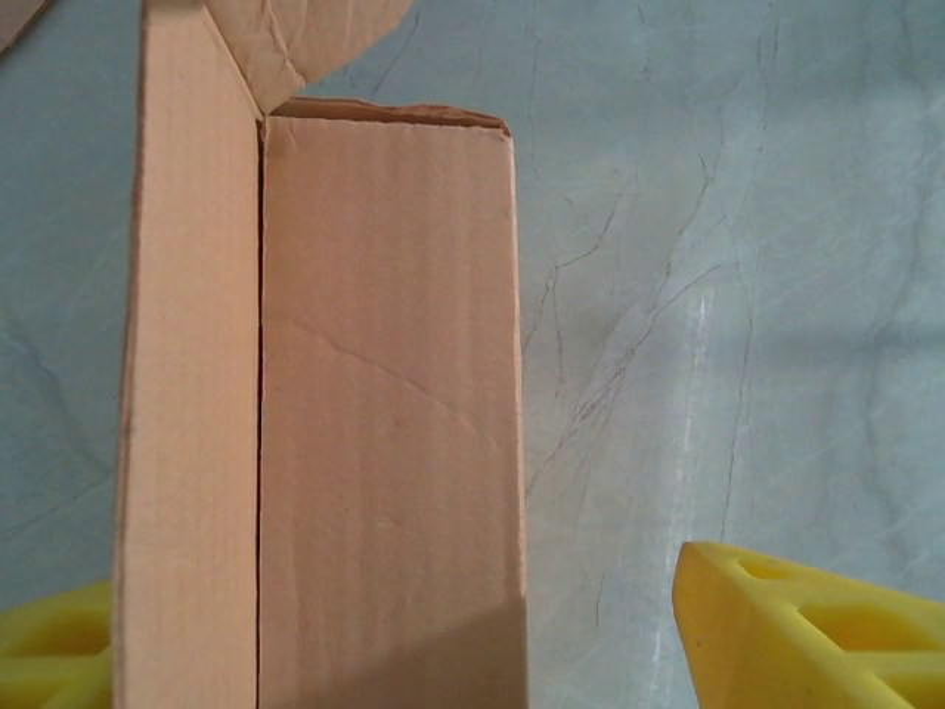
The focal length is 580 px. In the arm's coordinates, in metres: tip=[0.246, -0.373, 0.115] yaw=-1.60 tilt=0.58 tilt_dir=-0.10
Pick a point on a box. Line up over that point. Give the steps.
Box: pixel (319, 545)
Spot straight below the gripper: (469, 576)
Gap right in the picture ≈ -0.021 m
Gap up in the picture ≈ 0.007 m
Picture right, in the arm's axes = (cos(yaw), sin(yaw)) = (cos(-1.60), sin(-1.60)) = (-0.029, -1.000)
Picture up, in the arm's axes = (-sin(yaw), cos(yaw)) = (1.000, -0.029)
Move = gap right * picture right + gap up * picture up = -0.021 * (-0.029, -1.000) + 0.007 * (1.000, -0.029) = (0.008, 0.021) m
Goal = tip + move = (0.246, -0.373) + (0.008, 0.021) = (0.254, -0.352) m
Distance to move = sqrt(0.008^2 + 0.021^2) = 0.022 m
Already lined up (within 0.02 m)? 0.022 >= 0.02, so no
